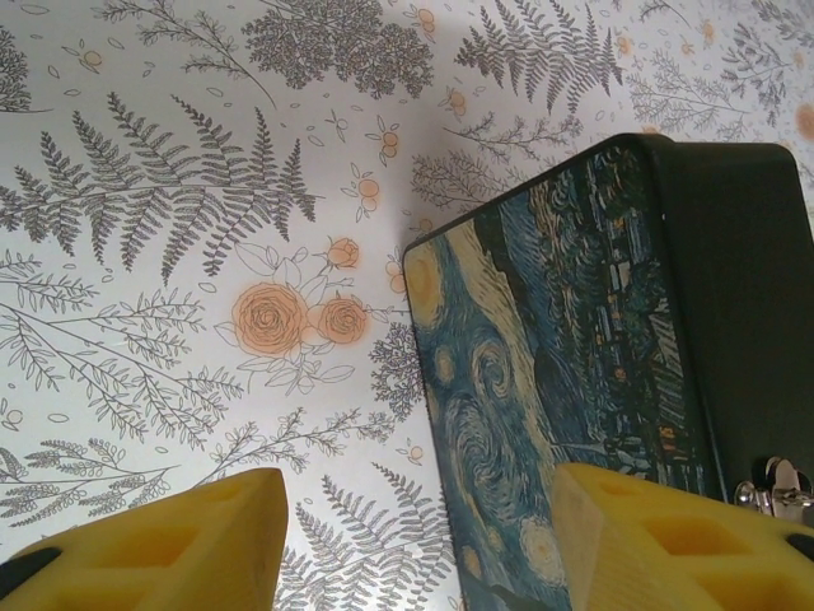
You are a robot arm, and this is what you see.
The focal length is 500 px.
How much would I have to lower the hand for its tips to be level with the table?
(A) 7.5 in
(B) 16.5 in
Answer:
A
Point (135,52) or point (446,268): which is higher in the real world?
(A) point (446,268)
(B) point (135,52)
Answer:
A
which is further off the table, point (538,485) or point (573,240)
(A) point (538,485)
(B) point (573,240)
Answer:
B
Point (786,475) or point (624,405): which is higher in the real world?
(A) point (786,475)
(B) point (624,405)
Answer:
A
